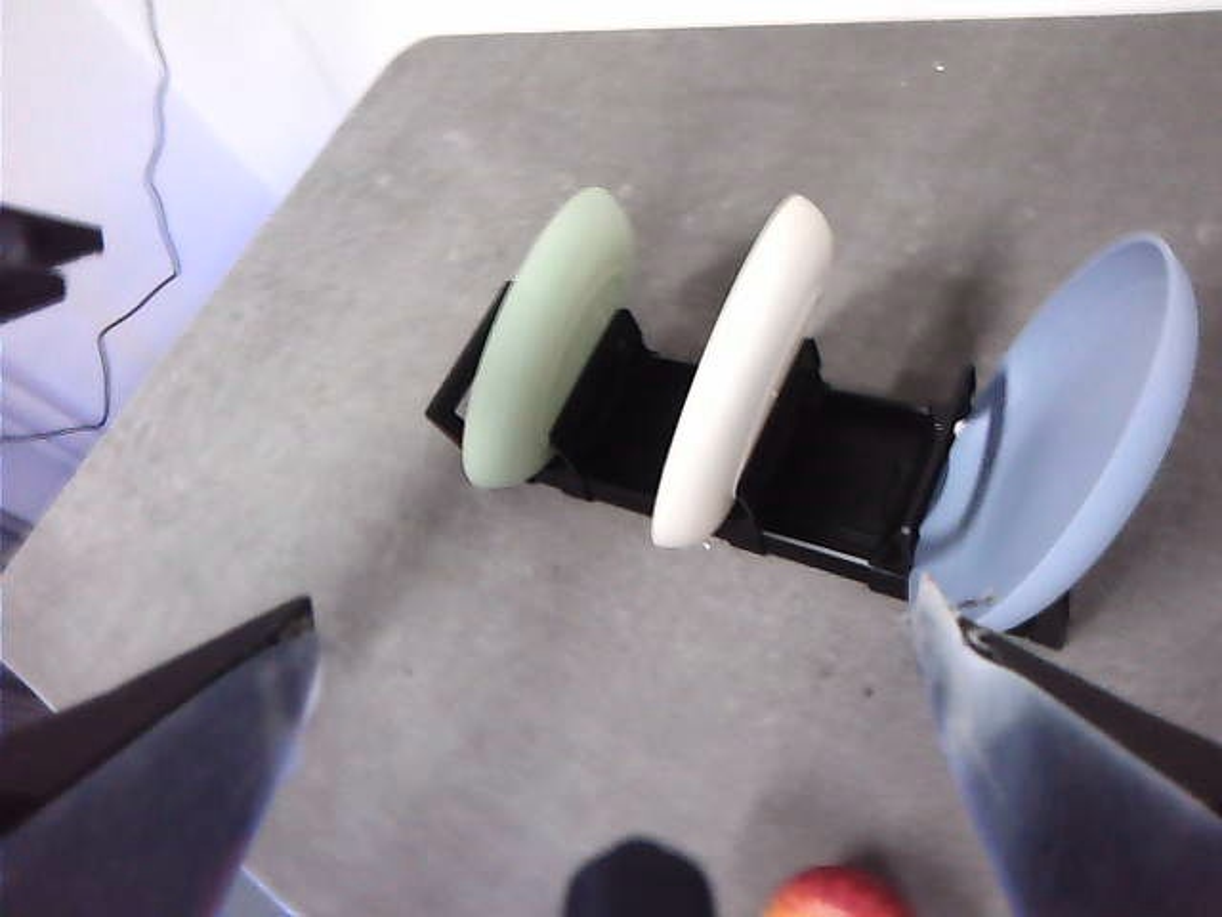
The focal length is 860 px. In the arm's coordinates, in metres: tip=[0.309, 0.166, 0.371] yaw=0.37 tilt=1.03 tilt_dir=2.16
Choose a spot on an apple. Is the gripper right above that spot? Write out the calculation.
Apple: pixel (825, 889)
Where the gripper would land: below the image
Error right in the image ≈ -0.014 m
Error up in the image ≈ 0.008 m
Image right, in the arm's axes = (cos(yaw), sin(yaw)) = (cos(0.37), sin(0.37)) = (0.932, 0.362)
Image up, in the arm's axes = (-sin(yaw), cos(yaw)) = (-0.362, 0.932)
Move = error right · image right + error up · image up = -0.014 · (0.932, 0.362) + 0.008 · (-0.362, 0.932) = (-0.016, 0.002) m
New position = tip + move = (0.309, 0.166) + (-0.016, 0.002) = (0.293, 0.168) m
Distance to move = √((-0.016)² + 0.002²) = 0.016 m
Lined up (within 0.02 m)? 0.016 < 0.02, so yes
